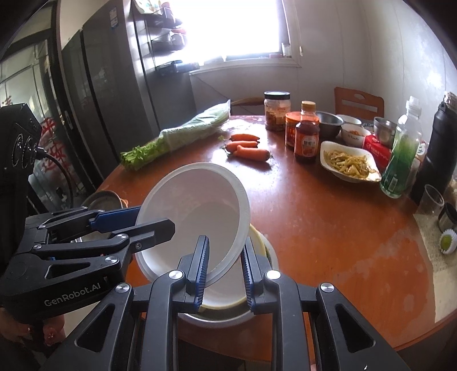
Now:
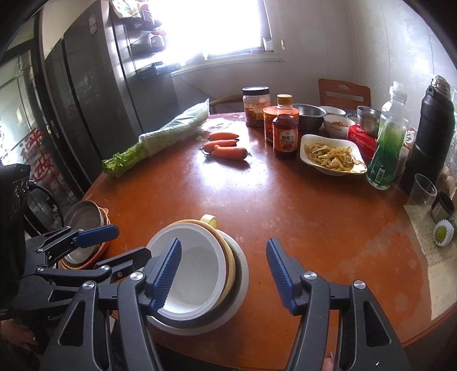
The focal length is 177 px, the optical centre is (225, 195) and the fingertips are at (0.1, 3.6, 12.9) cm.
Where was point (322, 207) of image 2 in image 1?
[340, 211]
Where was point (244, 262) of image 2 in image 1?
[274, 257]
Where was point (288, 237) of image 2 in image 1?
[309, 237]
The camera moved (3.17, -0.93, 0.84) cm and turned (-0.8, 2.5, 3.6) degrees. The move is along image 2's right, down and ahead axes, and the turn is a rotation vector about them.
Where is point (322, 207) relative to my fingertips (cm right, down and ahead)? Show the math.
In image 1: (340, 211)
Lens distortion: too large to triangulate
Estimated depth ≈ 28.3 cm
Right of the camera ≈ 17.4 cm
Down from the camera ≈ 2.3 cm
From the fingertips = (right, down, depth) − fingertips = (17.4, 2.3, 28.3) − (0.1, 3.6, 12.9) = (17.3, -1.3, 15.4) cm
If I closed now, would that point be between the fingertips? no
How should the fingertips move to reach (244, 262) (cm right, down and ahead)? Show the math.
In image 1: (274, 257)
Lens distortion: too large to triangulate
Estimated depth ≈ 18.9 cm
Right of the camera ≈ 2.1 cm
Down from the camera ≈ 7.6 cm
From the fingertips = (right, down, depth) − fingertips = (2.1, 7.6, 18.9) − (0.1, 3.6, 12.9) = (2.0, 4.0, 6.0) cm
If I closed now, would that point be between the fingertips? no
